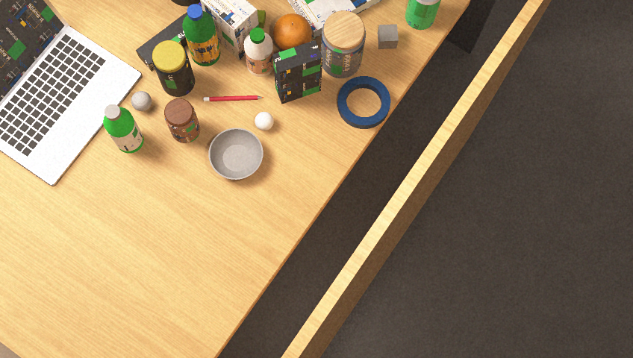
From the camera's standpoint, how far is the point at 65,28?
1780 millimetres

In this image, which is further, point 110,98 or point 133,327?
point 110,98

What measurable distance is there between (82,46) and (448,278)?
47.87 inches

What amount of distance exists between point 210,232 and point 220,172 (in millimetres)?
124

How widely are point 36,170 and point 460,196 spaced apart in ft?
4.120

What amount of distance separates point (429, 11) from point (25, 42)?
2.780 feet

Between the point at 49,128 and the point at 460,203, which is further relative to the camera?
the point at 460,203

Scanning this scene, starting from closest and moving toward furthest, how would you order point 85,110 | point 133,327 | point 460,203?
point 133,327 < point 85,110 < point 460,203

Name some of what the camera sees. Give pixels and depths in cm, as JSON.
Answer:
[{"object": "laptop", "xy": [53, 88], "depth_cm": 174.2}, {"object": "box", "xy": [232, 22], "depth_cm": 164.1}]

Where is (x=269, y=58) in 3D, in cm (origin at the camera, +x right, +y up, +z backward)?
(-9.8, 25.0, -170.1)

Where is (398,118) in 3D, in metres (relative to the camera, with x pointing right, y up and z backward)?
(0.252, 0.186, -2.507)

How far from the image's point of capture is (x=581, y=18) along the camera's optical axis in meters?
2.613

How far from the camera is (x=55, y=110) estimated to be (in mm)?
1728

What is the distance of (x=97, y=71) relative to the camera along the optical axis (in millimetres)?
1754

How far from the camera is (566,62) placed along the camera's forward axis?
8.428ft

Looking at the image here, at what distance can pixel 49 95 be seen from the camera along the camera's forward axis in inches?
68.41

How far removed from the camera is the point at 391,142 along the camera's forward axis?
97.83 inches

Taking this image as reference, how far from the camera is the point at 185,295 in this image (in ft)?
5.368
